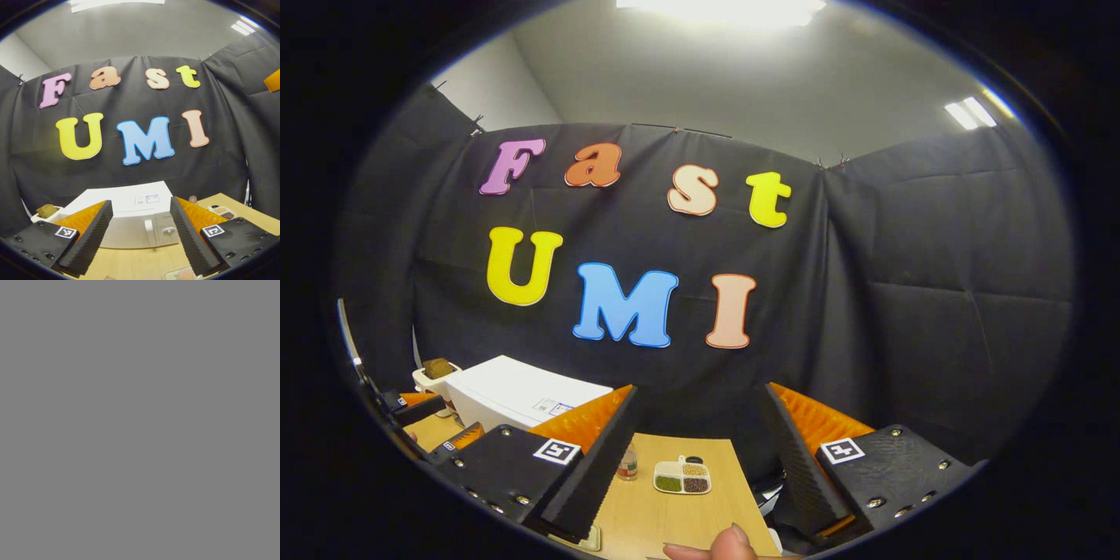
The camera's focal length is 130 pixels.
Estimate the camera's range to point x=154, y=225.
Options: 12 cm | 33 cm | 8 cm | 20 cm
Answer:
33 cm
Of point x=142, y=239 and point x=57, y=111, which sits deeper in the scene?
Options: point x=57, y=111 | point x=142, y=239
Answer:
point x=57, y=111
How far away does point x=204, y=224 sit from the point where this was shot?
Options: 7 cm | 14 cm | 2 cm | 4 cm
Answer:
7 cm
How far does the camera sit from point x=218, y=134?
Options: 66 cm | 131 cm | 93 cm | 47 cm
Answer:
93 cm
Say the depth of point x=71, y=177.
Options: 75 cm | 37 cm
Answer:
75 cm
